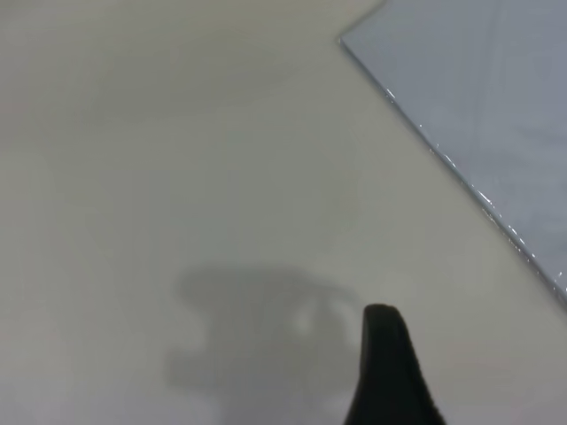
what is distance of pixel <320, 290> to the camera Around 42.8 centimetres.
what is distance of pixel <182, 322> to the camera Around 42.3 centimetres.
what is distance of pixel <161, 36> to the camera Around 46.1 centimetres.
